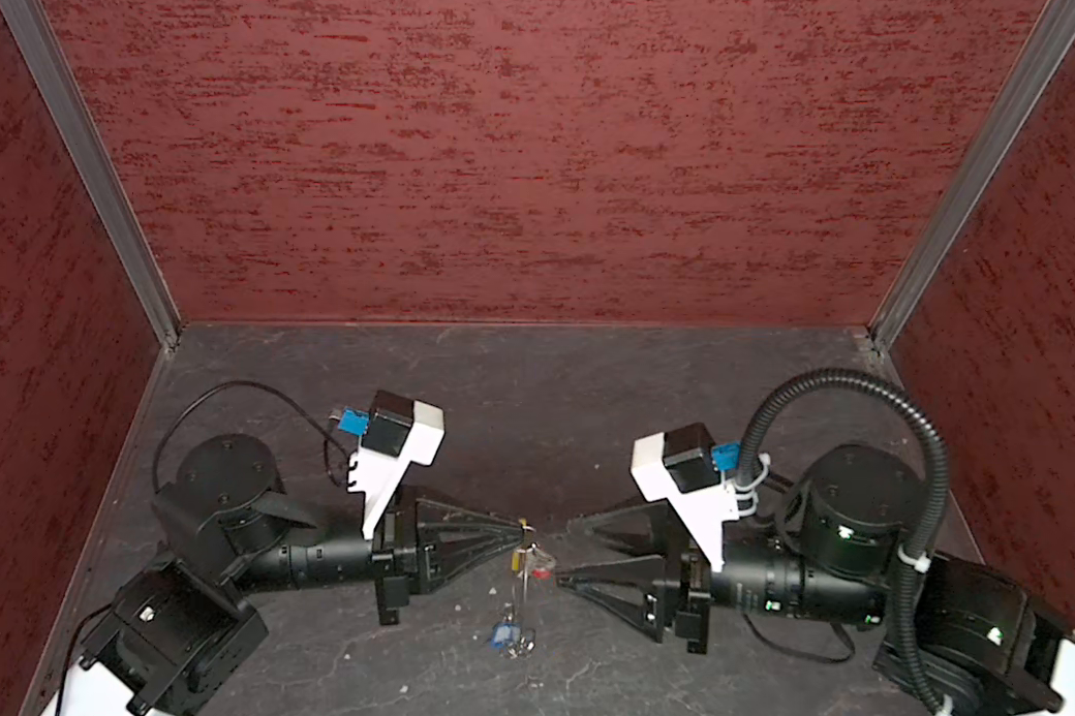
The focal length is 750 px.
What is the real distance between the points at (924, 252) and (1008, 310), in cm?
17.5
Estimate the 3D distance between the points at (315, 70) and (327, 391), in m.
0.46
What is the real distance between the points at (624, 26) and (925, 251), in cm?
59.4
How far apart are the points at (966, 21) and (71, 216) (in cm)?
114.9
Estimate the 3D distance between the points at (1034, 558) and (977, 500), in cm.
12.9
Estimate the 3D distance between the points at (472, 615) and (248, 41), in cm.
74.8
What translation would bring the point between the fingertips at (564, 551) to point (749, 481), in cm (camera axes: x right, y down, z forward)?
10.3, -5.9, -8.5
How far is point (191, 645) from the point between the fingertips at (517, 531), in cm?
22.1
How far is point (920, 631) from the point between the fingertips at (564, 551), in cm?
22.3
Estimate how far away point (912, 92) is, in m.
0.96
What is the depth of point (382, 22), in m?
0.88
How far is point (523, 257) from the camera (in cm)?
116.0
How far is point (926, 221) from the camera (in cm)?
110.7
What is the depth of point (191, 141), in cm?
101.1
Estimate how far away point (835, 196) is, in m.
1.07
